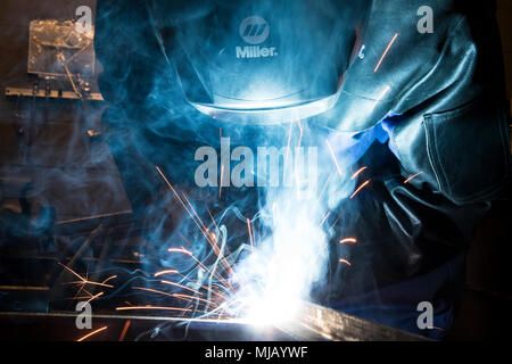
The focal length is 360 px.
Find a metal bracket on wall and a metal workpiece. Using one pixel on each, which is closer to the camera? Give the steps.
Metal bracket on wall: at (50, 93), depth ≈ 103.7 cm
Metal workpiece: at (340, 328), depth ≈ 45.8 cm
Comparison: 45.8 < 103.7
Closer to the camera: metal workpiece
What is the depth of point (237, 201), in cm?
80.7
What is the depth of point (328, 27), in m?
0.51
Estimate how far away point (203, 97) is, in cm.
53.4
